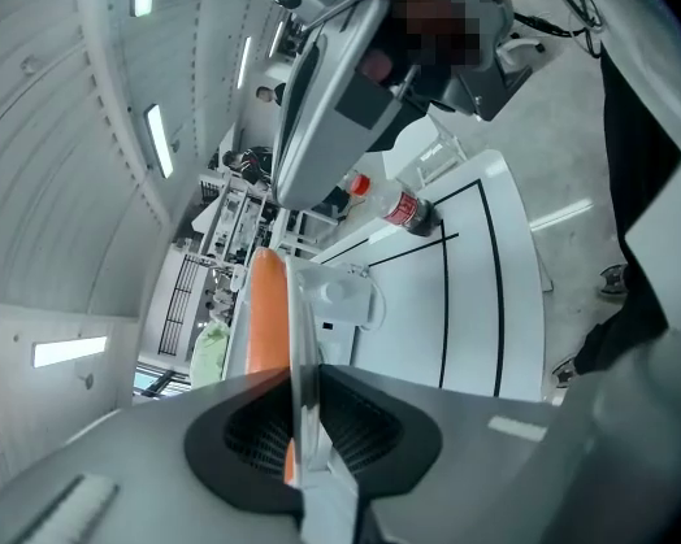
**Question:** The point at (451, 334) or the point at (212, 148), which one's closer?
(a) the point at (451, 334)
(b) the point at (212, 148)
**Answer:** (a)

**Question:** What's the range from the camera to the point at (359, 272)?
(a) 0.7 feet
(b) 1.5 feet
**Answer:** (b)

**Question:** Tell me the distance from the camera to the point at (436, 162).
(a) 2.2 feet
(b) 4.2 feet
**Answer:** (b)

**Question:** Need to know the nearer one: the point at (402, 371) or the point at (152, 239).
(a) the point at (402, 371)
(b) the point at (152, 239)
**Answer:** (a)

